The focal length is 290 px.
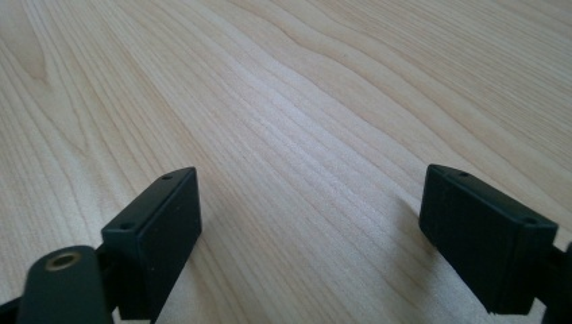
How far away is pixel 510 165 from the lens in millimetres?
114

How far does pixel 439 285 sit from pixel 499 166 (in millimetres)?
55

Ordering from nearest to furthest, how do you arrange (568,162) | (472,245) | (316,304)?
1. (472,245)
2. (316,304)
3. (568,162)

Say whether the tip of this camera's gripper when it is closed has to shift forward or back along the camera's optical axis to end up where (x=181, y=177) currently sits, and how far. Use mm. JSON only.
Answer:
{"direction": "back", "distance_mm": 32}

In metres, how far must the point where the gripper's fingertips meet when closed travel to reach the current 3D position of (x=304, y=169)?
0.004

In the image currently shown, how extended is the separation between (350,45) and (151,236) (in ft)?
0.423

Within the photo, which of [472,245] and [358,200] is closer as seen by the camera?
[472,245]

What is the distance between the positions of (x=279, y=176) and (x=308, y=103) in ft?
0.123

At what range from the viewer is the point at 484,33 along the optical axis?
152 mm

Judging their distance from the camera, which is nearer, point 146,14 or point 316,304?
point 316,304

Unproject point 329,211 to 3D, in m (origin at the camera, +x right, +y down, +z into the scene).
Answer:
(0.016, 0.018, 0.105)

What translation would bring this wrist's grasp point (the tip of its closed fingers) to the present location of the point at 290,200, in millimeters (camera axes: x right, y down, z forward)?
(-7, 8, -6)

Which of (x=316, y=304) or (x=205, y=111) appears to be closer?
(x=316, y=304)

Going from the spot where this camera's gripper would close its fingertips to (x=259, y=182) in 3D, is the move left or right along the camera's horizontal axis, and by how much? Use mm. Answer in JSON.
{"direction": "left", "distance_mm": 18}

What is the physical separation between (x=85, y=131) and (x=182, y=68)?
5.0 centimetres

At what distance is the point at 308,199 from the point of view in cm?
10.7

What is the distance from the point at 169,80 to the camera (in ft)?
0.443

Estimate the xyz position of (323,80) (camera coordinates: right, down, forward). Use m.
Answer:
(0.017, -0.038, 0.136)

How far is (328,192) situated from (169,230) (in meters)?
0.059

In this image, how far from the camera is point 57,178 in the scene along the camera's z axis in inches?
4.34

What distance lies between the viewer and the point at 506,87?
0.439 ft

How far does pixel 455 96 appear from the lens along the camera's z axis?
13.1 cm

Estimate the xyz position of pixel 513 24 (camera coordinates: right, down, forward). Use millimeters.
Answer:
(122, -73, 156)

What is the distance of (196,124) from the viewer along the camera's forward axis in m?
0.123

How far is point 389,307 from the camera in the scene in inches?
3.54

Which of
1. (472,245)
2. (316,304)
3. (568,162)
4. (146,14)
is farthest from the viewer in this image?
(146,14)
